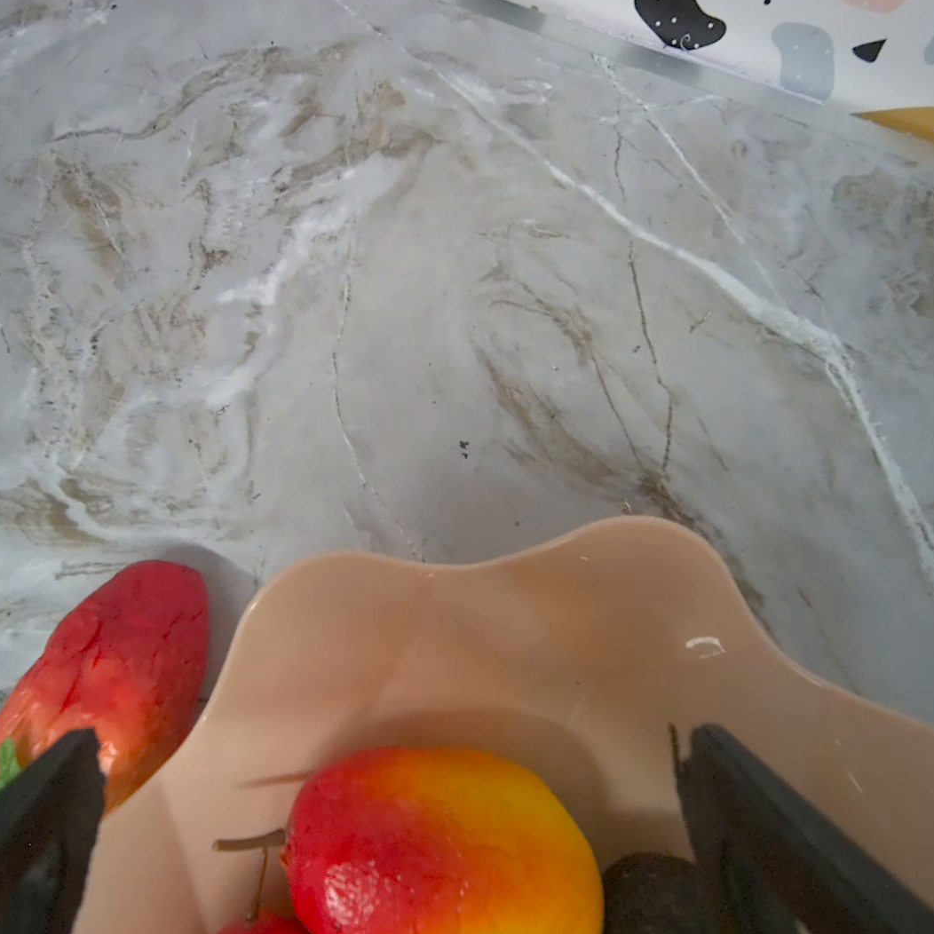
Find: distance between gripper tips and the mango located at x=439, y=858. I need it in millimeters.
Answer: Looks like 69mm.
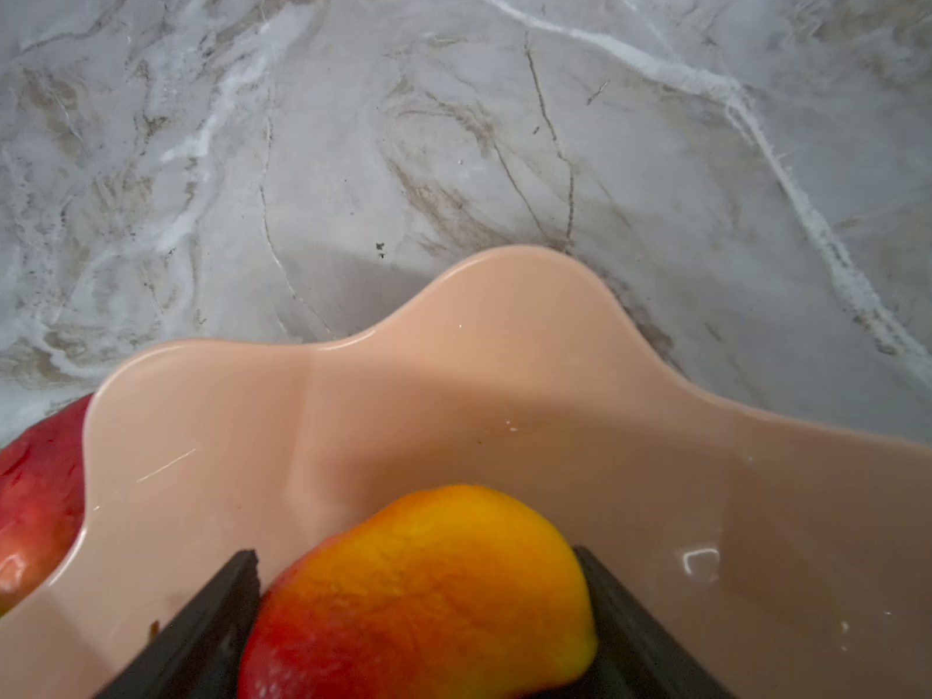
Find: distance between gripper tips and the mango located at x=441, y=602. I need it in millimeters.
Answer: Looks like 25mm.
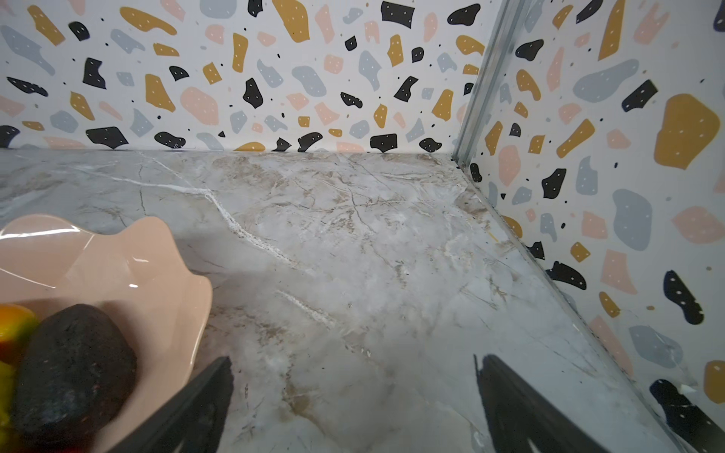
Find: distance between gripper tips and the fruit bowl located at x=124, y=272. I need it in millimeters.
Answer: Looks like 236mm.
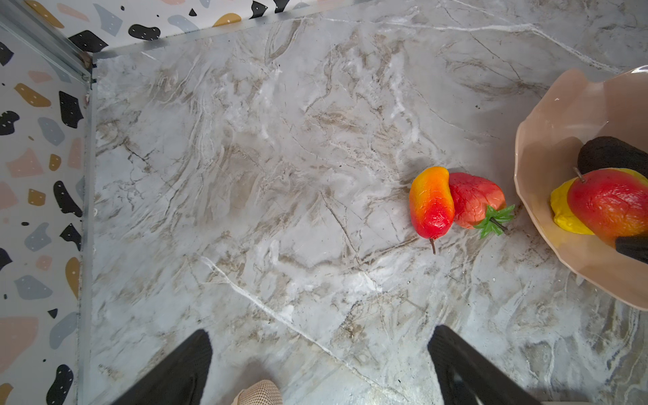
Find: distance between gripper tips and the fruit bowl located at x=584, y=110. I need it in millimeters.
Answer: Looks like 398mm.
